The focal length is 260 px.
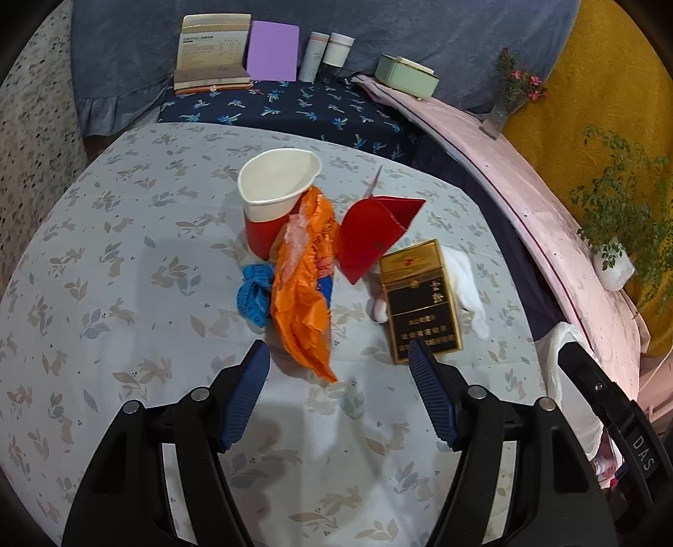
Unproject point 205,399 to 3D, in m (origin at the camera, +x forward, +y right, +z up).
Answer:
(0.068, -0.043, -0.041)

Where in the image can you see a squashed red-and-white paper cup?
(272,193)

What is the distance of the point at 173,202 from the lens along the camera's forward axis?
231mm

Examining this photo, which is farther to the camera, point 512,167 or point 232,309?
point 512,167

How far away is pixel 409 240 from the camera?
29.9 cm

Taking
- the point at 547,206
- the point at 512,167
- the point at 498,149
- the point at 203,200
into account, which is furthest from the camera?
the point at 498,149

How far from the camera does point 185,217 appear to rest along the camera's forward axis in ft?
0.74

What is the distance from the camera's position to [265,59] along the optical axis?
56.4cm

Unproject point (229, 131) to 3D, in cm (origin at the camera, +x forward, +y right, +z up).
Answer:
(34.0, -17.1, 22.6)

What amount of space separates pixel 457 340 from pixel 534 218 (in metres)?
0.43

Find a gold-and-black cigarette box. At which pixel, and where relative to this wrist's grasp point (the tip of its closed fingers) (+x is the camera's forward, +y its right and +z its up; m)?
[420, 302], offset (0.070, 0.067, 0.011)

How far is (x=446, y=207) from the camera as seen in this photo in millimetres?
381

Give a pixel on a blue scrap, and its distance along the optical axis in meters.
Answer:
[254, 296], 0.176 meters

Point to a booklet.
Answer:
[209, 55]

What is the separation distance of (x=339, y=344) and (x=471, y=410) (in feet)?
0.46

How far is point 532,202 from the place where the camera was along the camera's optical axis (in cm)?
52.4

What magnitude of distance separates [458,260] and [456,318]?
54 mm

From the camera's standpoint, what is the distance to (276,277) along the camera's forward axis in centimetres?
14.9

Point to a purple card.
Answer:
[272, 51]

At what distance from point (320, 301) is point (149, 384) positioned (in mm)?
140

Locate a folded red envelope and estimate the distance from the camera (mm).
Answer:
(369,231), 190 mm

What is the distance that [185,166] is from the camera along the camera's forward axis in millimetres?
270

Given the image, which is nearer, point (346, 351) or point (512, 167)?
point (346, 351)
